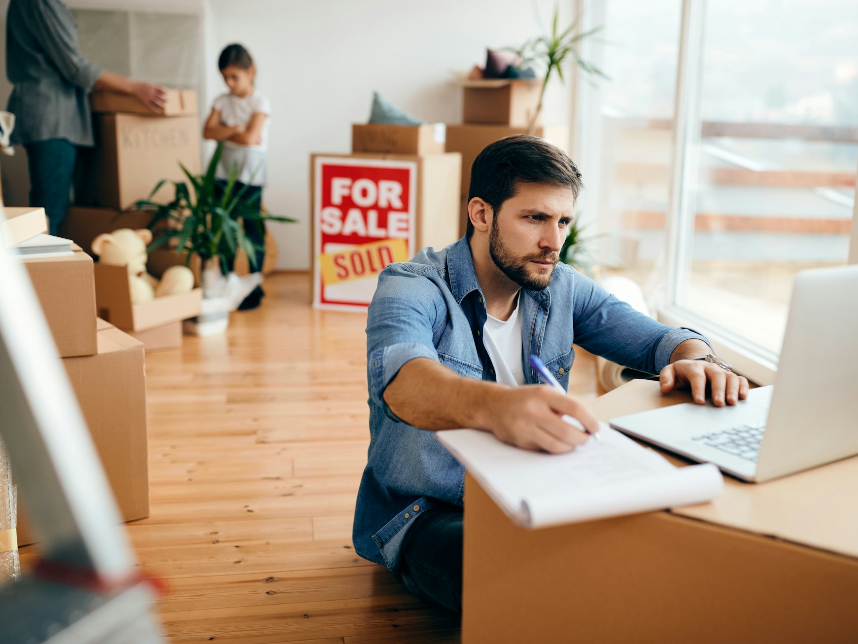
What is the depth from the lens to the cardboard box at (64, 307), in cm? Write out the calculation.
Opposite edges: (57, 256), (86, 356)
Real span parallel to the image plane ≈ 21.2 cm
Span in the image = √((86 - 57)² + (356 - 256)²) = 104 px
Focal length ≈ 790 px
Depth = focal length · real span / span in the image = 790 · 21.2 / 104 = 161.0 cm
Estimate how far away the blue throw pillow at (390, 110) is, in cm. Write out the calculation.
Opposite edges: (373, 92), (422, 124)
Real span parallel to the image plane ≈ 29.2 cm
Span in the image = √((422 - 373)² + (124 - 92)²) = 59 px
Depth = focal length · real span / span in the image = 790 · 29.2 / 59 = 391.0 cm
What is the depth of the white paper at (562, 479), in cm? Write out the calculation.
Opposite edges: (474, 478), (718, 469)
Real span parallel to the image plane ≈ 23.3 cm
Span in the image = √((718 - 474)² + (478 - 469)²) = 244 px
Depth = focal length · real span / span in the image = 790 · 23.3 / 244 = 75.4 cm
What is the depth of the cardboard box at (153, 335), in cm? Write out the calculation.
Opposite edges: (125, 332), (180, 320)
Real span parallel to the image plane ≈ 22.8 cm
Span in the image = √((180 - 125)² + (332 - 320)²) = 56 px
Depth = focal length · real span / span in the image = 790 · 22.8 / 56 = 321.6 cm
